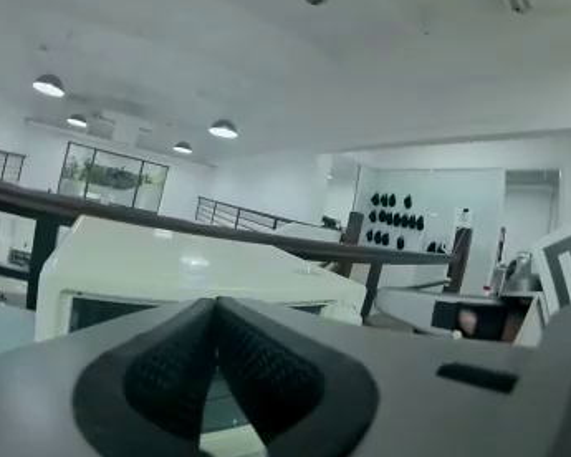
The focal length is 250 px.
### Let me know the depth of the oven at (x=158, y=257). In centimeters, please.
26.4 cm

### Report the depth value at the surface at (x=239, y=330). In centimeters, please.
10.0 cm

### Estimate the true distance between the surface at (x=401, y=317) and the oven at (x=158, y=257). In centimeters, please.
24.8 cm

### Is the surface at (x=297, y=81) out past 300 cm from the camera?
yes

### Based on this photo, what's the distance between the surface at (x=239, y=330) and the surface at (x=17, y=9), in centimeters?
461.4 cm

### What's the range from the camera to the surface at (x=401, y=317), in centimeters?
21.2 cm

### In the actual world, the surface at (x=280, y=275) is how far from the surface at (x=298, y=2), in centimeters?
321.7 cm

